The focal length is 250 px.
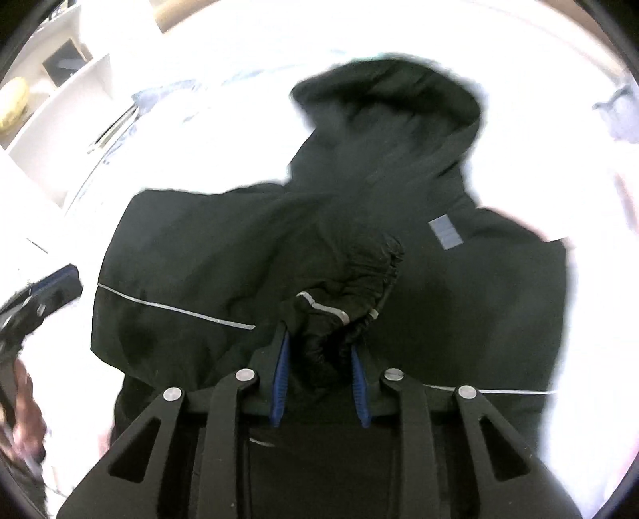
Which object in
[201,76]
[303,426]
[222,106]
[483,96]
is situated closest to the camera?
[303,426]

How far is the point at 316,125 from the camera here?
302 mm

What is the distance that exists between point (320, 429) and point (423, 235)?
19.6cm

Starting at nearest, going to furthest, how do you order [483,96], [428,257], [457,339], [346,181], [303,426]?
[303,426] → [457,339] → [428,257] → [346,181] → [483,96]

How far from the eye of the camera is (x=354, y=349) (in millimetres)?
95

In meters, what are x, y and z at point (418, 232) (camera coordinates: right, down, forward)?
(0.100, -0.033, 0.229)

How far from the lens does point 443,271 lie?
21.1 cm

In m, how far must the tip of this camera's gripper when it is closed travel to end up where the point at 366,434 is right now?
0.09

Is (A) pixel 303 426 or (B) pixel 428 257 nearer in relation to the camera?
(A) pixel 303 426

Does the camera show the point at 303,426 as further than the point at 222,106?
No

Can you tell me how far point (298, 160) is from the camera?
11.40 inches

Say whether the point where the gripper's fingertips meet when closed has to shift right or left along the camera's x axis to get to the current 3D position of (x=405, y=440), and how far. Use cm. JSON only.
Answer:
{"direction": "right", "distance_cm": 2.2}

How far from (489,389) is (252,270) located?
228 mm

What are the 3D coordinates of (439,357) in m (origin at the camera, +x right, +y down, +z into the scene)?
(0.103, 0.078, 0.181)

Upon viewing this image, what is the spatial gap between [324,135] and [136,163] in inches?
21.92

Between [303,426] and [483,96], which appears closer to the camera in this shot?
[303,426]

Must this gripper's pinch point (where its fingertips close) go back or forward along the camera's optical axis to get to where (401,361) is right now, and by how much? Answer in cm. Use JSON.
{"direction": "forward", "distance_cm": 5.7}

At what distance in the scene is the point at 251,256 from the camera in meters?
0.19

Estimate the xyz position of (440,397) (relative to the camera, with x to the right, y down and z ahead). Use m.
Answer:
(0.041, 0.044, 0.067)

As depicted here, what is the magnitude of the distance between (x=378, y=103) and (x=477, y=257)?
0.28 meters

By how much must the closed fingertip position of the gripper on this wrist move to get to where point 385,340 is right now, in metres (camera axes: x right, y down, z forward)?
(0.056, 0.026, 0.067)

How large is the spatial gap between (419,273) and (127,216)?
344mm

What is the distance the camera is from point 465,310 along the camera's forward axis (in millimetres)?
192

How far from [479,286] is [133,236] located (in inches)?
14.49

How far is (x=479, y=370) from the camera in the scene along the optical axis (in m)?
0.17

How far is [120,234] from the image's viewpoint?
22.6cm

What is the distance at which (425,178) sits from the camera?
0.24 m
